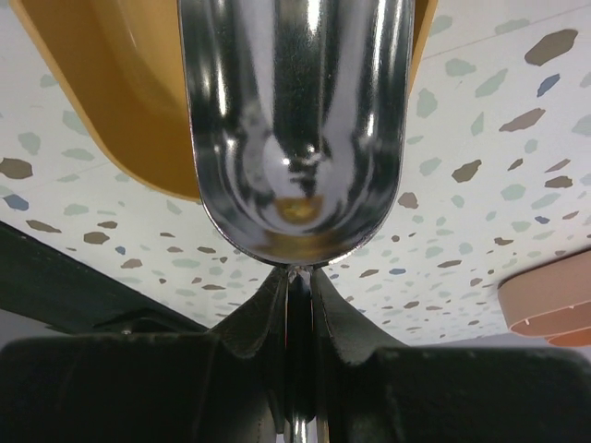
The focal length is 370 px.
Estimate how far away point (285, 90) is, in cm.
11.0
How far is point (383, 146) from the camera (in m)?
0.119
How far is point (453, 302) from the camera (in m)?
0.404
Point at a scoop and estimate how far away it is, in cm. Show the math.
Position in the image: (296, 83)
Opposite edges: (191, 133), (404, 133)
Size in pixels = 404 - 191 = 213 px
Actual size ≈ 6.9 cm
Depth = focal length × actual size / size in pixels = 370 × 6.9 / 213 = 12.0 cm
